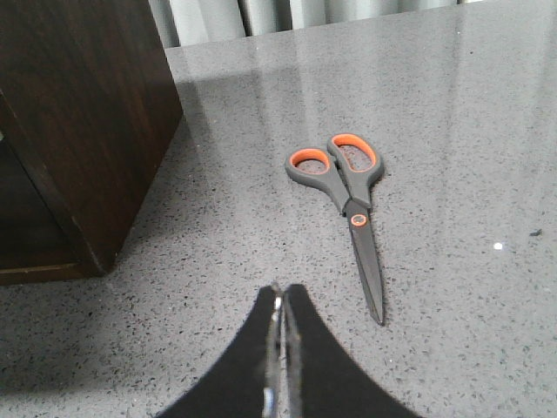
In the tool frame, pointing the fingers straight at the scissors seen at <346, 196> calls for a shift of 0.052 m to the right and 0.040 m down.
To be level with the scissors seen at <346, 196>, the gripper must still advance 0.205 m.
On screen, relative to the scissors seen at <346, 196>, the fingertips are lower.
